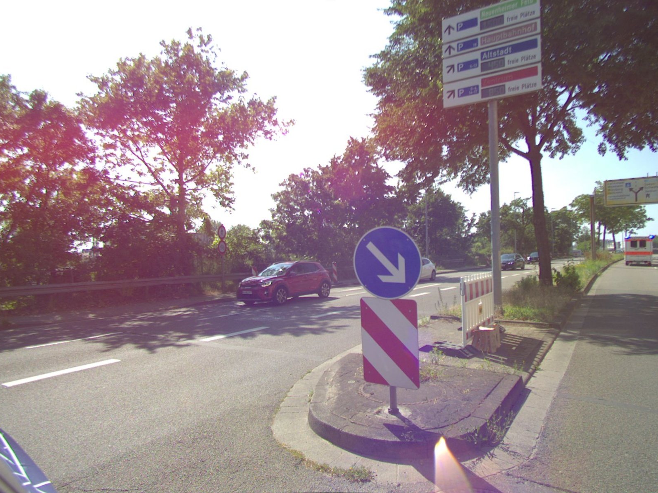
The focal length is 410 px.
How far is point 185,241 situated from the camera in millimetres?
19616

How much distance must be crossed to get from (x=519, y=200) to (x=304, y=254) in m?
54.3

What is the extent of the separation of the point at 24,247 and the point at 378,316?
38.6 ft

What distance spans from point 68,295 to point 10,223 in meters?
5.85

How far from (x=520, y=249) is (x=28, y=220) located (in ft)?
233

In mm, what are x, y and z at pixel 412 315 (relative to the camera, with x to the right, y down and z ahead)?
(2184, 1739, 10663)

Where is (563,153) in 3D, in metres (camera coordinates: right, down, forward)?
(9.61, -3.71, 16.68)

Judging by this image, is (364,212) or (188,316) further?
(364,212)

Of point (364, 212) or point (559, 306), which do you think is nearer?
point (559, 306)

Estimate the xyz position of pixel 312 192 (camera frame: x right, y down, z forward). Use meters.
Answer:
(-1.17, -3.86, 30.25)

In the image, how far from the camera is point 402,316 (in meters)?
10.6

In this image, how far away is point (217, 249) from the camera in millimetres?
20473

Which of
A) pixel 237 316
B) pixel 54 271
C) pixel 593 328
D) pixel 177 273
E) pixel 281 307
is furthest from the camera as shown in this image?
pixel 177 273

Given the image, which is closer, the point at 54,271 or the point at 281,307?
the point at 281,307

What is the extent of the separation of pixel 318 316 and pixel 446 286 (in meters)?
11.1

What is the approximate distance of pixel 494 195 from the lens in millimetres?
9210

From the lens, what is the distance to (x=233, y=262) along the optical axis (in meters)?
20.8

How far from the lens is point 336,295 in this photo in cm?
1706

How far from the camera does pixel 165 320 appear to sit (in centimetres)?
1187

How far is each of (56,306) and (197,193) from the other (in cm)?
957

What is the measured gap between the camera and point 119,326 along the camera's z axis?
10927mm

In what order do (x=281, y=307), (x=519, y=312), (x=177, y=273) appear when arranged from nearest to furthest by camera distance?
(x=519, y=312), (x=281, y=307), (x=177, y=273)

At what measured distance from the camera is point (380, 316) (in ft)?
35.4
